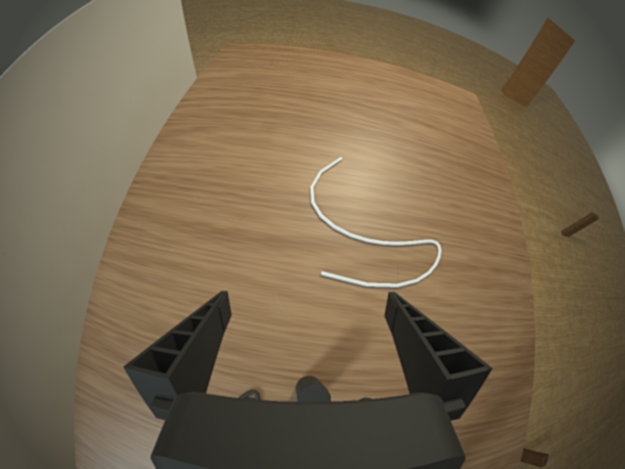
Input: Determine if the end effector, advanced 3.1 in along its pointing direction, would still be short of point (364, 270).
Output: Yes
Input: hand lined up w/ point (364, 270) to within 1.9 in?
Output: No
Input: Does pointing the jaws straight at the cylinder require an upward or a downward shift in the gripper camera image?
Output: Camera frame says down.
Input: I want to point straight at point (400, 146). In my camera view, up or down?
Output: Shift up, then it points at point (400, 146).
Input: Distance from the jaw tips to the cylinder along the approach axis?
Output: 1.2 in or so.
